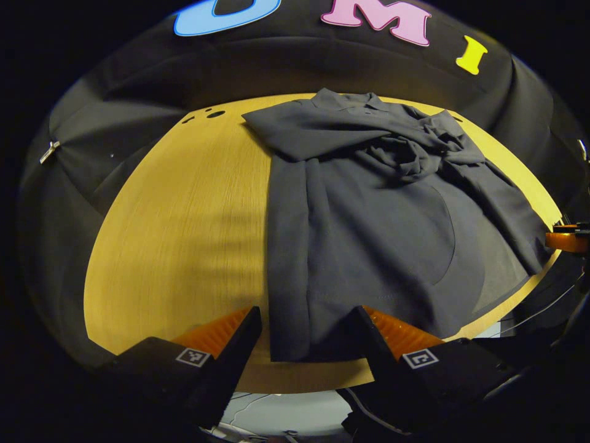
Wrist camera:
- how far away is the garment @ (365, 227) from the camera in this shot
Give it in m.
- Approximately 0.183m
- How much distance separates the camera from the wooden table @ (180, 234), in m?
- Approximately 0.203m
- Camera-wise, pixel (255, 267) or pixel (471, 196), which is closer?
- Pixel (255, 267)
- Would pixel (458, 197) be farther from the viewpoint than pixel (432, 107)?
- No
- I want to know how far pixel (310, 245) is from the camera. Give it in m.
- Approximately 0.179m
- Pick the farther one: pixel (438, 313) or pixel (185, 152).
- Pixel (185, 152)
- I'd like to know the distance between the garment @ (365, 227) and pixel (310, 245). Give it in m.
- Approximately 0.058m
